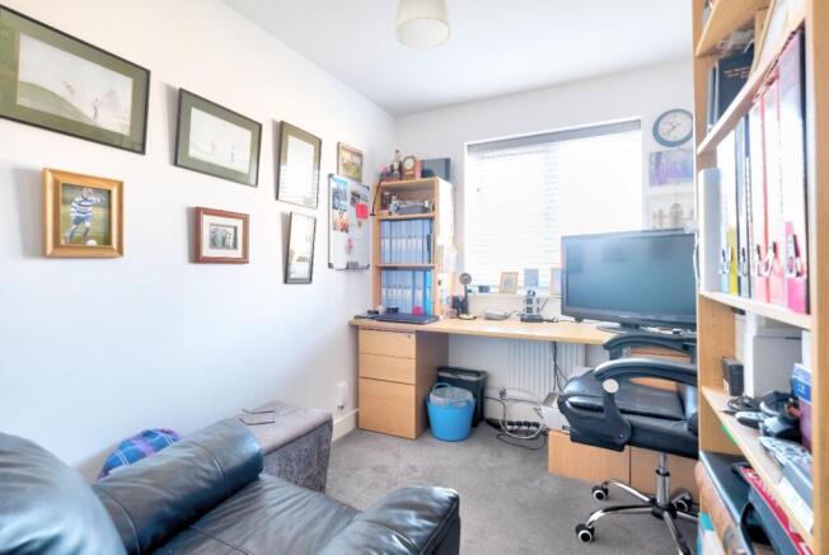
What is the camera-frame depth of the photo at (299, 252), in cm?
209.9
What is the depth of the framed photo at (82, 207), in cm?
123.3
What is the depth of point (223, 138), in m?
1.65
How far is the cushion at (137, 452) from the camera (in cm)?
125.4
